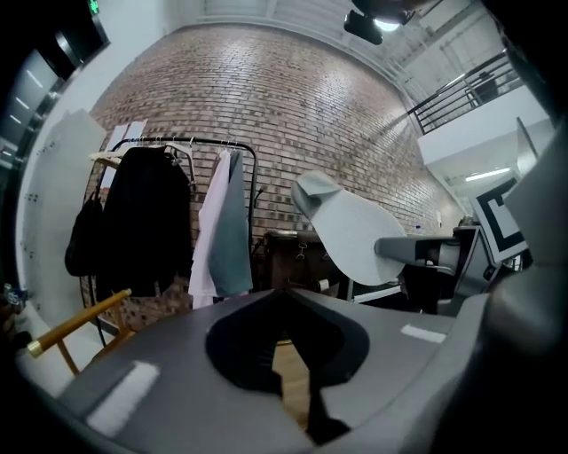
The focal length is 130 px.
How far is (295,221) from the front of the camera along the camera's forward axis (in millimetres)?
924

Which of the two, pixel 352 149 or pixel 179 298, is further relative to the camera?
pixel 352 149

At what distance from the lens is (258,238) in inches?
33.45

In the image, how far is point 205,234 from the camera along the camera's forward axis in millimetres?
368

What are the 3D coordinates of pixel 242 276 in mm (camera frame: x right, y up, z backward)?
(-127, -158, -389)

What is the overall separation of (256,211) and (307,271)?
532 mm

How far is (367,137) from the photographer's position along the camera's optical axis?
48.51 inches

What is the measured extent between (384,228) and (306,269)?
35.8 cm

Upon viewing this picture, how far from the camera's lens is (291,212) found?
3.015 ft

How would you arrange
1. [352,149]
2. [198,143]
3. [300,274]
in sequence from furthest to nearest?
1. [352,149]
2. [198,143]
3. [300,274]

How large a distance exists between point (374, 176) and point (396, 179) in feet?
1.495

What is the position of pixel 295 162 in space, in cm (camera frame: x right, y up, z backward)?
(9.1, 47.3, -95.3)

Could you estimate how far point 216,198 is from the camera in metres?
0.392

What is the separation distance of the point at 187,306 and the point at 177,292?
0.113 meters

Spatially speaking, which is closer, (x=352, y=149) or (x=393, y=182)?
(x=352, y=149)

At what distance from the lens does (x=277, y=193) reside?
2.954 ft

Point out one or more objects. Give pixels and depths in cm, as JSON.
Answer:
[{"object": "slipper", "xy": [356, 234], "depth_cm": 18.4}]

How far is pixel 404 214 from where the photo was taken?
1.315 m
